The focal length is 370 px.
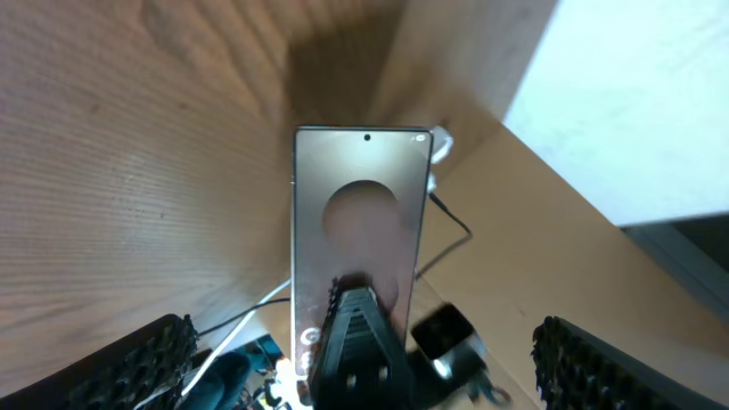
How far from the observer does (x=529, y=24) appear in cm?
46.1

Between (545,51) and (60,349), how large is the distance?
696 millimetres

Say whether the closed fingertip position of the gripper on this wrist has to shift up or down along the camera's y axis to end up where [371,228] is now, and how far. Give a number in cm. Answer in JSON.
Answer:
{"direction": "up", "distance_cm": 2.1}

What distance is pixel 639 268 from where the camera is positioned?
81.2cm

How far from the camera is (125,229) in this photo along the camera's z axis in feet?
0.741

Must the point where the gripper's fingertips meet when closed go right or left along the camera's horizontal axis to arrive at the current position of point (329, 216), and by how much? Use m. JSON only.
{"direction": "left", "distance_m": 0.019}

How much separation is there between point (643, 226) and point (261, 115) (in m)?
0.811

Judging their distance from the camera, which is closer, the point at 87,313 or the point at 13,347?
the point at 13,347

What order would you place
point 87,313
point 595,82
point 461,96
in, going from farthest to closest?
point 595,82 > point 461,96 > point 87,313

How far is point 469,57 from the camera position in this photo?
40.6 cm

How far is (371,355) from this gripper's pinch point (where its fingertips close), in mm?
139

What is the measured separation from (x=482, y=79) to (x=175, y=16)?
0.440 meters

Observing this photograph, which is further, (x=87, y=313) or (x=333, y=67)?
(x=87, y=313)

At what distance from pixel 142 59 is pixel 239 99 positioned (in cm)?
6.1

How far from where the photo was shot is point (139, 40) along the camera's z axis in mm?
141

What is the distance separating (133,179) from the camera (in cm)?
19.7

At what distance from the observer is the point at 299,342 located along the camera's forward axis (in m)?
0.227

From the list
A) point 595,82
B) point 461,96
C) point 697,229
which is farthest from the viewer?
point 697,229

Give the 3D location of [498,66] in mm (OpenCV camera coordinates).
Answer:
(182, -194, 514)

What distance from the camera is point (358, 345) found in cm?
22.0

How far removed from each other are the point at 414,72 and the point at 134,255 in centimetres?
26.9

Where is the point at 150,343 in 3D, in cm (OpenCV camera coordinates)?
(-4.8, 3.1, 8.1)

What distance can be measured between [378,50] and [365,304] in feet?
0.582

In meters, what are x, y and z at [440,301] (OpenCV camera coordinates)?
(0.176, 0.232, 0.897)

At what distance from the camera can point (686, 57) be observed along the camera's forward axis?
15.33 inches

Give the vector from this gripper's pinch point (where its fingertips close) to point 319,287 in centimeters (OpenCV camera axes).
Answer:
(-2.7, 1.4, 12.0)

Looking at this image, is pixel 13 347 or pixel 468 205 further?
pixel 468 205
